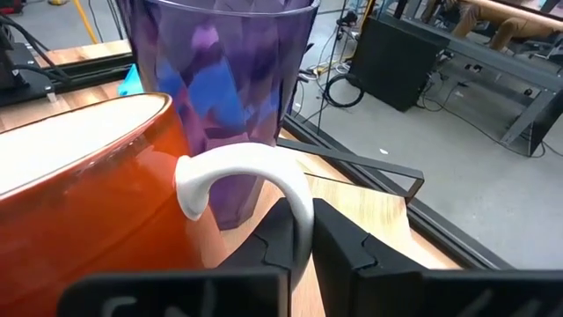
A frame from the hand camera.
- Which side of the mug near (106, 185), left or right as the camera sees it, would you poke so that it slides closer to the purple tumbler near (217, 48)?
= left
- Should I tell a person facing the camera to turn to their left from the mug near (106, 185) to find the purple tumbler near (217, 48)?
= yes
